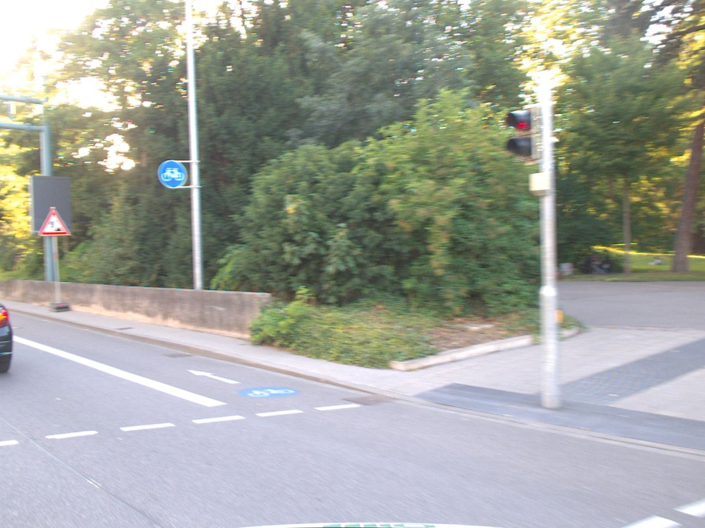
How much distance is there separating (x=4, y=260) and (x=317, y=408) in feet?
111

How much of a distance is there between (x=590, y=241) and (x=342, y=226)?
104 ft

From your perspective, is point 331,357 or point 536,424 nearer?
point 536,424

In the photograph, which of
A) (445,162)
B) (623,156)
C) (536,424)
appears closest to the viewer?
(536,424)

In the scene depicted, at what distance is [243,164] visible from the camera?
57.2 ft

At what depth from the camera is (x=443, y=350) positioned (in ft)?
34.9

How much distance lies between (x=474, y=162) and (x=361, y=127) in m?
4.60

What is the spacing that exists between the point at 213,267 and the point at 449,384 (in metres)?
9.34

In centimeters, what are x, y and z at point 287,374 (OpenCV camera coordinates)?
(-94, 152, 1030)

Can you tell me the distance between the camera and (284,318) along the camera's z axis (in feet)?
39.7

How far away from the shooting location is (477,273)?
43.2 ft

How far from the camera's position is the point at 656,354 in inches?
428

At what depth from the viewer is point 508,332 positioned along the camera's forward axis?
1194 centimetres

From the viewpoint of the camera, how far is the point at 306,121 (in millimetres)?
18776

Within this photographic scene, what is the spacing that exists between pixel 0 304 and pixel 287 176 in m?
5.49

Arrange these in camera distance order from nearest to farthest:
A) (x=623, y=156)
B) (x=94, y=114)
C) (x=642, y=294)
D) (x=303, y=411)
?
(x=303, y=411), (x=642, y=294), (x=94, y=114), (x=623, y=156)

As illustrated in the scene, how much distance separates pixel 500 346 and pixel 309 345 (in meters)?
3.01

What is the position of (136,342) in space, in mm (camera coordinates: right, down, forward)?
(-4493, 1548, 14727)

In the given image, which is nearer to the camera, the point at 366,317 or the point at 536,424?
the point at 536,424

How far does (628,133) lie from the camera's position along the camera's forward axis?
90.7 ft

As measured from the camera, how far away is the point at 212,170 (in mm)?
18091

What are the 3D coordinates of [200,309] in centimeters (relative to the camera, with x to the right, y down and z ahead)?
(-314, 90, 1465)

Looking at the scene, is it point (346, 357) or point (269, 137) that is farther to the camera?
point (269, 137)
